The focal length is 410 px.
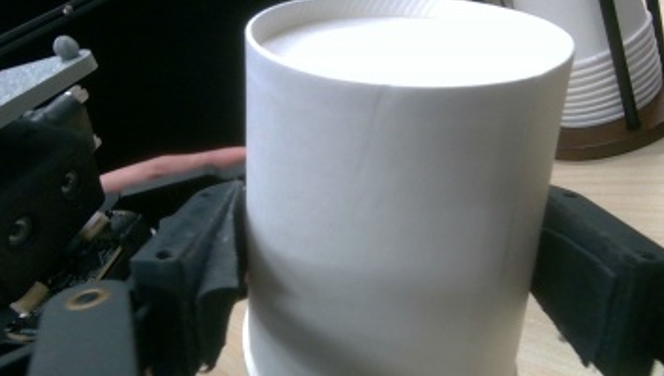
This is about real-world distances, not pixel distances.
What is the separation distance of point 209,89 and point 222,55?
10.2 cm

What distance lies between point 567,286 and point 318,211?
0.157 ft

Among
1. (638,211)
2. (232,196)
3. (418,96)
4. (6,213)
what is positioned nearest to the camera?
(418,96)

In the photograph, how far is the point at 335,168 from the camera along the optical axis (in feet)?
0.199

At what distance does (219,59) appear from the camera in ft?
3.764

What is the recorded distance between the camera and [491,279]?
0.070m

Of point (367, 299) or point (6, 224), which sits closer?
point (367, 299)

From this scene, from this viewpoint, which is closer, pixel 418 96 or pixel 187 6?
pixel 418 96

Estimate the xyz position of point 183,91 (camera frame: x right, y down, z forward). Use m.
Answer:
(-0.408, -0.267, 1.130)

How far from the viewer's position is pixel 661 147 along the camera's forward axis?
0.763 feet

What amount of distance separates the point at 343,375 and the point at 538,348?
0.145m

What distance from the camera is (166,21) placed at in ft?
3.509

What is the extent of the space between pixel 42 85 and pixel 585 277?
138mm

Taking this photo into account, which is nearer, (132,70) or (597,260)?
(597,260)

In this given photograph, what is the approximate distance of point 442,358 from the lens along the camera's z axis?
7.4 centimetres

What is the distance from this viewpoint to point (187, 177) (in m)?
0.156

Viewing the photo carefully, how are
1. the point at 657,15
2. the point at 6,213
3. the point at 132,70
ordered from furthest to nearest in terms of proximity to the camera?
the point at 132,70 > the point at 657,15 > the point at 6,213

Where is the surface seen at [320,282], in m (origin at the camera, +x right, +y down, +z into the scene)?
(-0.002, 0.016, 0.071)

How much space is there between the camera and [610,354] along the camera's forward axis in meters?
0.066

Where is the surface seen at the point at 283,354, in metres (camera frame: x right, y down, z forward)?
(-0.010, 0.034, 0.083)

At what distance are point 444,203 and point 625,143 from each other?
244 millimetres

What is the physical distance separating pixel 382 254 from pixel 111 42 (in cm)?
118.3

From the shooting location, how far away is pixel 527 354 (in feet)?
0.604
